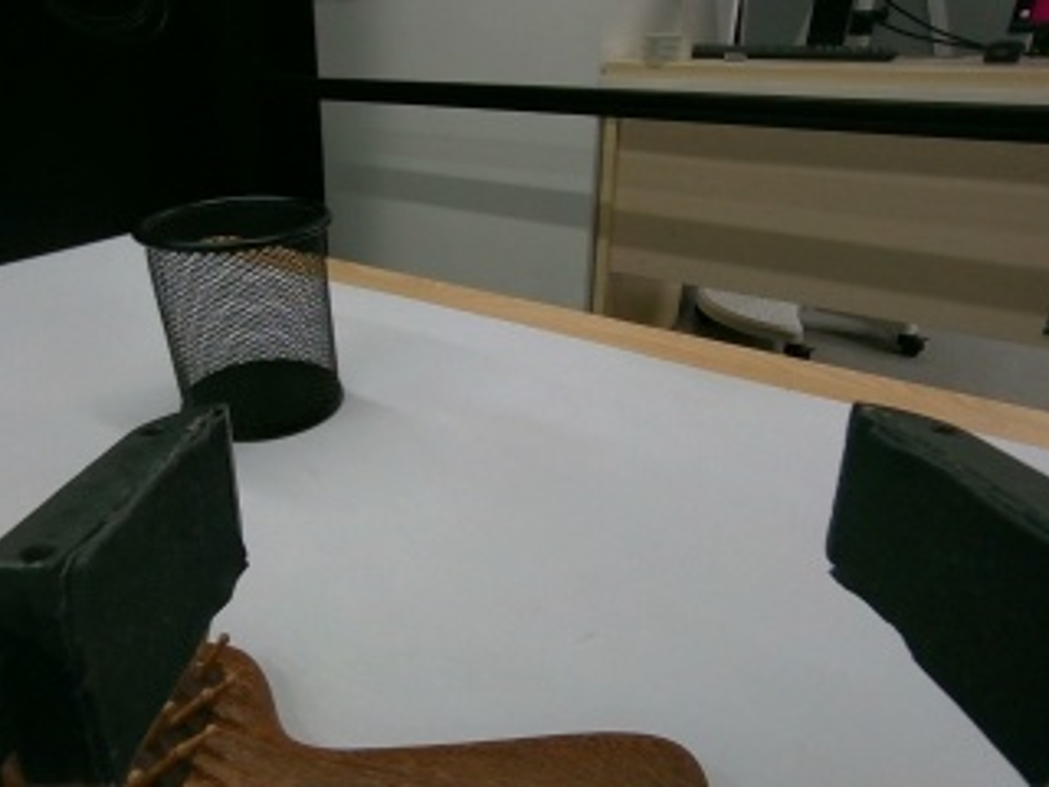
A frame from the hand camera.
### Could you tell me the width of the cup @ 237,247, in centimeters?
I'd estimate 7.3 cm.

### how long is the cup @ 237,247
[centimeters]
I'd say 12.4 cm.

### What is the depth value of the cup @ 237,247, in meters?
The cup @ 237,247 sits about 0.298 m away.

